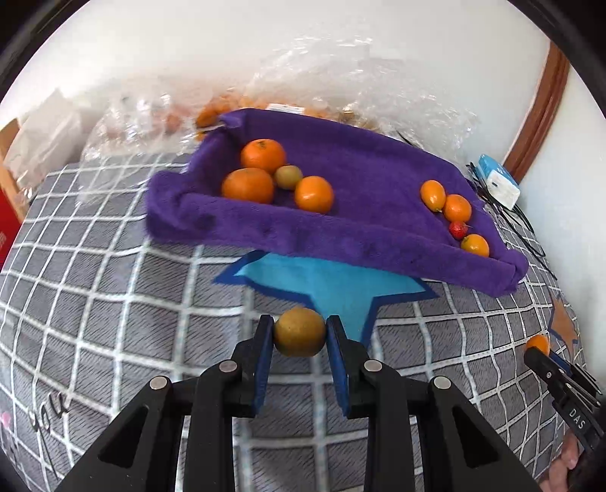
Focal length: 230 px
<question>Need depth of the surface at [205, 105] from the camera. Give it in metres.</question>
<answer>Roughly 0.238 metres.</answer>
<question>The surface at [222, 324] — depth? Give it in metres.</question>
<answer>Roughly 0.133 metres.</answer>
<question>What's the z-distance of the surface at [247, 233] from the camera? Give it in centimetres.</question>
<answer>Roughly 15.9 centimetres.</answer>
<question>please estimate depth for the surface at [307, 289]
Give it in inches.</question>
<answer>Roughly 6.3 inches.</answer>
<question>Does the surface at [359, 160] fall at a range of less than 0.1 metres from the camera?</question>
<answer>No.</answer>
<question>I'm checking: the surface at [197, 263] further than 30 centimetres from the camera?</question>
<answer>No.</answer>
